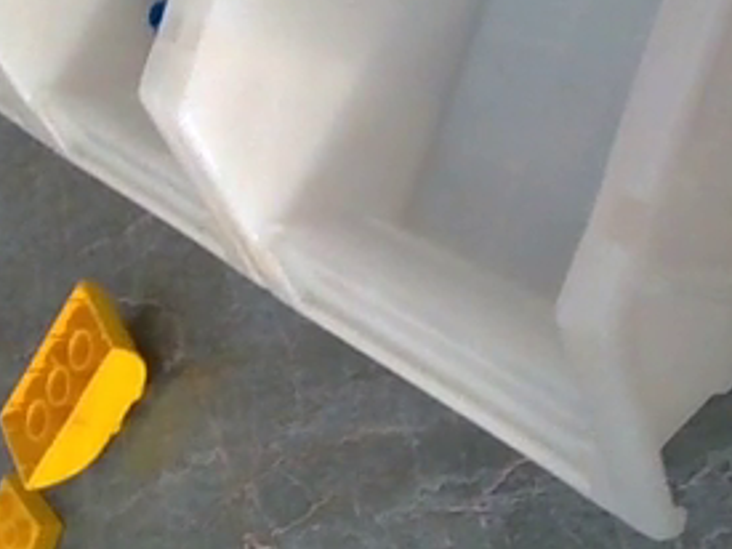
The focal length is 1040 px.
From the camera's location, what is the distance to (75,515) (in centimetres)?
37.9

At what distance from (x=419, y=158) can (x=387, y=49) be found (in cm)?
3.3

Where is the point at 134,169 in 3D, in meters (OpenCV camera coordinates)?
(-0.064, -0.030, 0.298)

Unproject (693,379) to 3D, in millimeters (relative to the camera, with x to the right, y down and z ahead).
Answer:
(60, 19, 187)

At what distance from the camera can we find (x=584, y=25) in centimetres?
24.2

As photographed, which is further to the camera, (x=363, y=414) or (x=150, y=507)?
(x=150, y=507)

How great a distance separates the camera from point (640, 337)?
5.98 inches

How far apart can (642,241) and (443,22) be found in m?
0.126

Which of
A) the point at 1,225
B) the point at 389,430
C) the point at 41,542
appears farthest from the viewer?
the point at 1,225

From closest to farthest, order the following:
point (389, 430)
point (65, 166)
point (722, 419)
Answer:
1. point (722, 419)
2. point (389, 430)
3. point (65, 166)

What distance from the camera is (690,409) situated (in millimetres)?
195

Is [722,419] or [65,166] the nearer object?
[722,419]

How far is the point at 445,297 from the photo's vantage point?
0.218 meters

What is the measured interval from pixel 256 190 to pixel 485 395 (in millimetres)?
69

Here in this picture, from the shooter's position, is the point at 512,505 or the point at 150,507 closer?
the point at 512,505

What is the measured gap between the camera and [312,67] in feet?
0.764

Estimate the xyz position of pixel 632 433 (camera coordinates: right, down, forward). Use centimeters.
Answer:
(4.2, 2.5, 16.4)

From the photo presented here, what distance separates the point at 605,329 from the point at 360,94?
11.5cm

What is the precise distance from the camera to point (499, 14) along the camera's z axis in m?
0.260

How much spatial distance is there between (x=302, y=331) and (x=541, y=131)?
0.098 m

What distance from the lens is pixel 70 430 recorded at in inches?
13.67

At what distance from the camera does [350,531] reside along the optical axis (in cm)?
28.7

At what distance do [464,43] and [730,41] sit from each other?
0.126 metres
